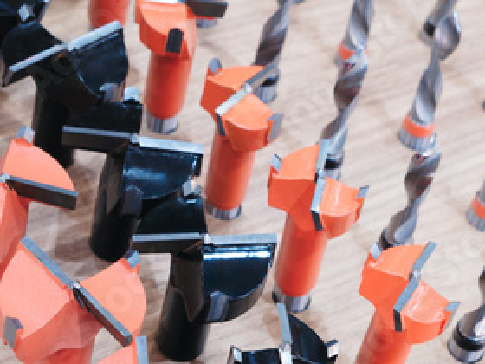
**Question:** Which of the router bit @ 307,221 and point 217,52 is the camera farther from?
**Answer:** The more distant is point 217,52.

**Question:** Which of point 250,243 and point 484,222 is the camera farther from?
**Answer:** The more distant is point 484,222.

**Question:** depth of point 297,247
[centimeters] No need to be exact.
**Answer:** Roughly 55cm.

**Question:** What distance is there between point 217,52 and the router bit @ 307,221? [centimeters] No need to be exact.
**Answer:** Approximately 11cm.

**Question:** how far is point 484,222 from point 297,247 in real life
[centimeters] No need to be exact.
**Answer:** About 8cm.

